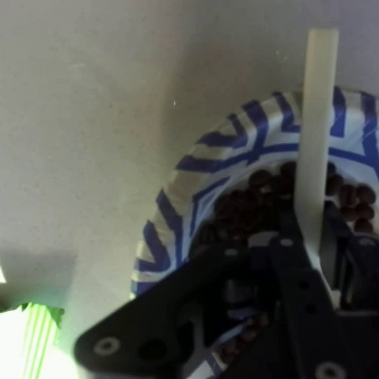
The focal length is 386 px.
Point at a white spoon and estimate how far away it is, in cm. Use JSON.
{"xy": [316, 105], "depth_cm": 14.9}
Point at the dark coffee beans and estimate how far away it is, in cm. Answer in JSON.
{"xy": [240, 211], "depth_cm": 17.2}
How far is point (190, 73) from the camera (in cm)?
16.3
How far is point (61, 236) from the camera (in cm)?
16.3
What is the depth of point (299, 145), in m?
0.153
